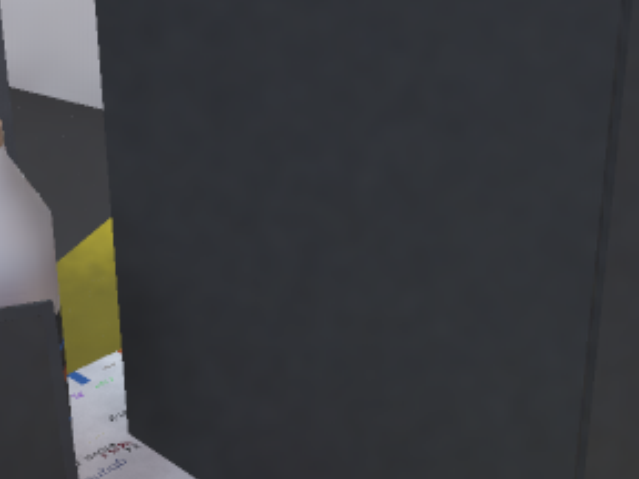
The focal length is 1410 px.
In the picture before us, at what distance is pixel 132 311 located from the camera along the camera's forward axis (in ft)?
3.822

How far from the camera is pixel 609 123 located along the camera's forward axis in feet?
2.437

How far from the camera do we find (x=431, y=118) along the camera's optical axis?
0.839 metres

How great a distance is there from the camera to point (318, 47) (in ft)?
2.930

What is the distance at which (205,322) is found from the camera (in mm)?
1090

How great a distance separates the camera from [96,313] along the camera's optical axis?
1422 mm

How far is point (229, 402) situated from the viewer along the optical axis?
110.1cm

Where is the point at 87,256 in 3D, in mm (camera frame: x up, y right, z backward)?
(-18, -249, -1533)

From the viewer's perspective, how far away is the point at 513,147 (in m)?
0.798

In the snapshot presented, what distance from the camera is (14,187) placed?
41.59 inches
